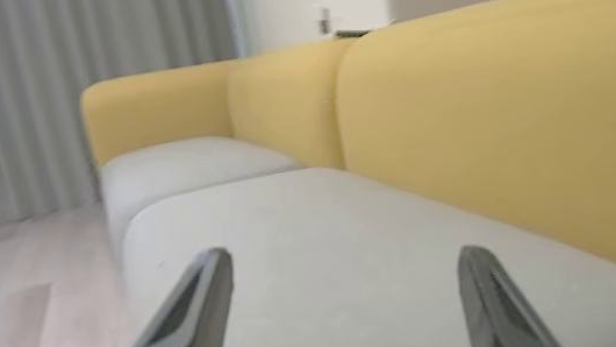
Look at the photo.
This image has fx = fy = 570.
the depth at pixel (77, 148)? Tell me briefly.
Looking through the camera, pixel (77, 148) is about 328cm away.
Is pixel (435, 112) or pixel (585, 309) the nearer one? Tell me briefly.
In the comparison between pixel (435, 112) and pixel (585, 309), the closer to the camera is pixel (585, 309).
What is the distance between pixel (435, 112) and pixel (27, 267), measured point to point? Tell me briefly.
Pixel (27, 267) lies at a distance from pixel (435, 112) of about 186cm.
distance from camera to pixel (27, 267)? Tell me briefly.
Pixel (27, 267) appears at a camera distance of 228cm.
